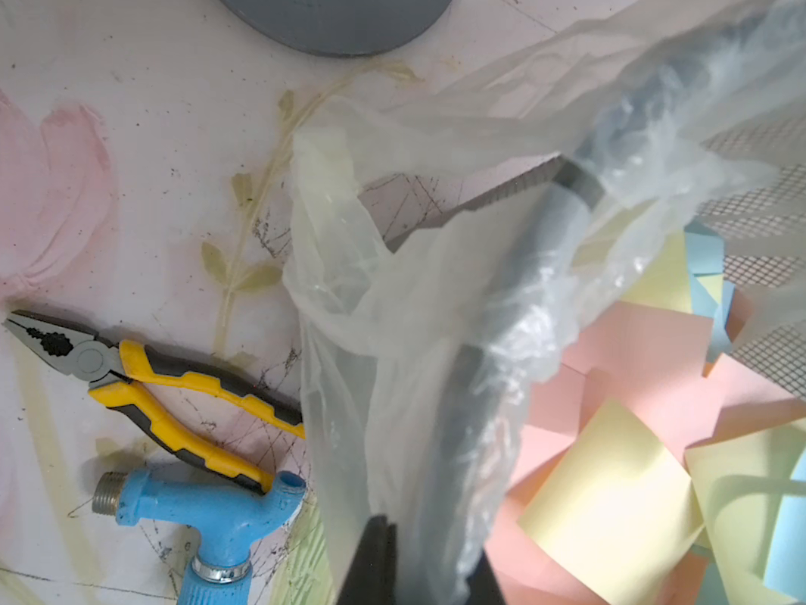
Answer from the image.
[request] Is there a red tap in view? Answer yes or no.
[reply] no
